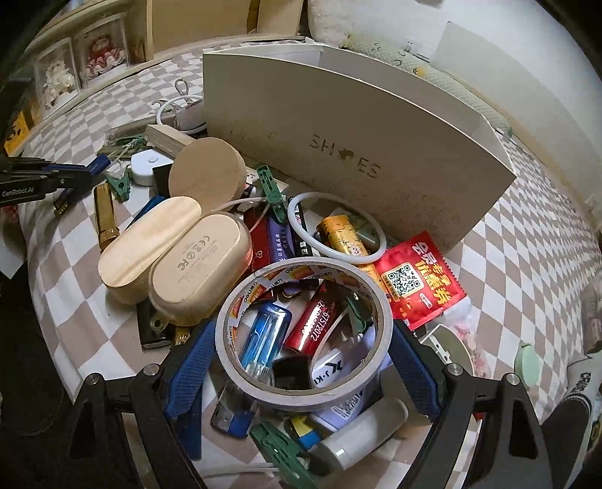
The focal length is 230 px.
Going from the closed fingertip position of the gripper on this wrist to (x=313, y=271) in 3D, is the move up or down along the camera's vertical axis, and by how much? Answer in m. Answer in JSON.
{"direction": "up", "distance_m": 0.029}

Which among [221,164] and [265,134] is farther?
[265,134]

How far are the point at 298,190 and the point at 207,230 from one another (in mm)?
116

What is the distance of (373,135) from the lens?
147mm

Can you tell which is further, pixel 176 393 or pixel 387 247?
pixel 387 247

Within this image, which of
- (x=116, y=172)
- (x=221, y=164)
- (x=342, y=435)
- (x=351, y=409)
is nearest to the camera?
(x=342, y=435)

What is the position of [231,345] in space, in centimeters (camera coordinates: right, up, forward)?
(-3.5, -4.2, 10.3)

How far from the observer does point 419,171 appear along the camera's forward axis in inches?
5.73

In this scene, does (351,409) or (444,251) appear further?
(444,251)

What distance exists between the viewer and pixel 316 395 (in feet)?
0.25

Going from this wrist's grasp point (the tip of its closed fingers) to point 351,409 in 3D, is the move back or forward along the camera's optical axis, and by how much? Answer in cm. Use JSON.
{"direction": "back", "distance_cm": 2.7}

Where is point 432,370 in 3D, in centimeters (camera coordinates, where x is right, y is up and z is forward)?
(4.6, -4.0, 6.7)

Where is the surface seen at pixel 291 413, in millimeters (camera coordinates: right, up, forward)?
(-6, -84, 106)

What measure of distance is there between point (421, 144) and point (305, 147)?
0.327 ft

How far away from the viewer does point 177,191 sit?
0.16m

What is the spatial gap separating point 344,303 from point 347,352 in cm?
3.1

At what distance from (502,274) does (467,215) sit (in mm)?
143

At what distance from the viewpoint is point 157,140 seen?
0.611ft

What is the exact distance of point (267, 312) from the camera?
13.8 centimetres

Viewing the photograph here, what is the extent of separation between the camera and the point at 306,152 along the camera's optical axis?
19.2 cm

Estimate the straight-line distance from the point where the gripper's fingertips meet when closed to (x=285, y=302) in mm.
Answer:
29

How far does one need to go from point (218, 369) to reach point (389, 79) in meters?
0.44

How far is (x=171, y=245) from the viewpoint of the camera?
115 mm

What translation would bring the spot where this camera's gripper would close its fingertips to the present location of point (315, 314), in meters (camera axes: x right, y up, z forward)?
(0.007, 0.002, 0.012)

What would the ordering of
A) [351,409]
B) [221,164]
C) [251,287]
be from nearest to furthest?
[351,409], [251,287], [221,164]

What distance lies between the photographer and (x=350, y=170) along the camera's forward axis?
181mm

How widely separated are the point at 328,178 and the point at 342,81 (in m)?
0.09
